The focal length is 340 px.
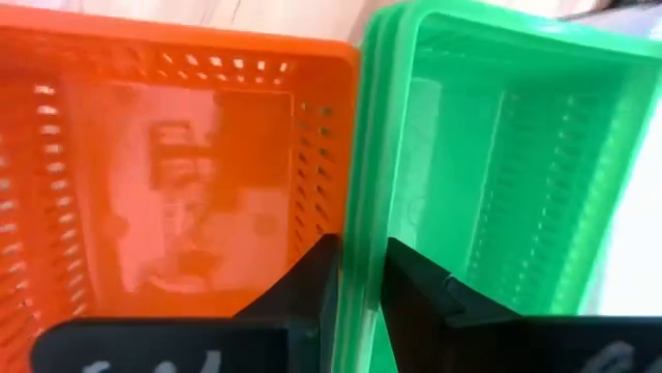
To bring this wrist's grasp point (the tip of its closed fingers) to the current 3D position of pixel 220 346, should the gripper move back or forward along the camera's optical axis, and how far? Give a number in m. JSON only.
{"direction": "back", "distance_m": 0.074}

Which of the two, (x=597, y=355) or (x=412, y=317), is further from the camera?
(x=412, y=317)

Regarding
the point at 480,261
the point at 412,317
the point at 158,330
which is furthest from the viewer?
the point at 480,261

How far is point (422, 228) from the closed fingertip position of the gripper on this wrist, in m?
0.11

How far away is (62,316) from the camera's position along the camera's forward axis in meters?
0.17

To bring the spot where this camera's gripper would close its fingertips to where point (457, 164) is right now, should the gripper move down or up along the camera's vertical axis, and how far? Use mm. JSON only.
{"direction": "up", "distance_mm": 34}

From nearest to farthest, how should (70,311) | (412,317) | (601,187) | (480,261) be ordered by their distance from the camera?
1. (412,317)
2. (601,187)
3. (70,311)
4. (480,261)

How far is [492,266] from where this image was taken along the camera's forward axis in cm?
20.8

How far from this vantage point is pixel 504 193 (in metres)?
0.20

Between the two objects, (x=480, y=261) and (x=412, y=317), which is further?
(x=480, y=261)

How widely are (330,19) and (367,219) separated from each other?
26.8cm

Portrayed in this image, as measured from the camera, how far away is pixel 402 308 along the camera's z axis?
84 millimetres

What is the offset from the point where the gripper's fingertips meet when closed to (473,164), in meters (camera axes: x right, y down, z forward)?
(0.078, -0.034, 0.096)

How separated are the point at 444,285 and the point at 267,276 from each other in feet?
0.51

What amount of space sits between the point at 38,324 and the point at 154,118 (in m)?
0.11

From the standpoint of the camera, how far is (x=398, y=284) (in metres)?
0.09

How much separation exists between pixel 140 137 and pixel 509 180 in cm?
20.7

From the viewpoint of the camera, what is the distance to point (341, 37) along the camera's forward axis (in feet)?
1.03

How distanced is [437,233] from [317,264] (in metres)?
0.15

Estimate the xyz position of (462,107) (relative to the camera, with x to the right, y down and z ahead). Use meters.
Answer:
(0.077, -0.047, 0.193)

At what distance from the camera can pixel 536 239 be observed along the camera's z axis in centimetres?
18.1

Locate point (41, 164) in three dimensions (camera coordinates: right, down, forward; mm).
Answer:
(-134, -12, 155)

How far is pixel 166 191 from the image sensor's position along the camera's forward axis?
0.18m

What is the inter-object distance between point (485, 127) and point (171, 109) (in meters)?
0.18

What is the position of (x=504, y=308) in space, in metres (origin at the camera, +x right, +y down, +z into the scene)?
(0.033, 0.022, 0.063)

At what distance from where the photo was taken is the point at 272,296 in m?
0.07
